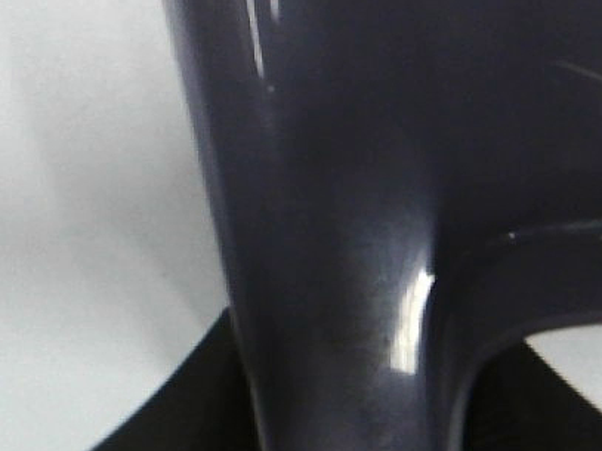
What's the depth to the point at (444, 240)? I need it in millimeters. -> The camera is 121 mm from the point at (444, 240).
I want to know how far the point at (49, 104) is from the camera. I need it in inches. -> It's 5.0 in away.
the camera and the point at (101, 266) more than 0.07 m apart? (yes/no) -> yes
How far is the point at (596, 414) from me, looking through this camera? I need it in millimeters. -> It's 84 mm away.
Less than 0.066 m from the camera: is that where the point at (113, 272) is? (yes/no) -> no
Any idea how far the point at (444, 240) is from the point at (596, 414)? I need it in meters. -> My estimate is 0.043 m.
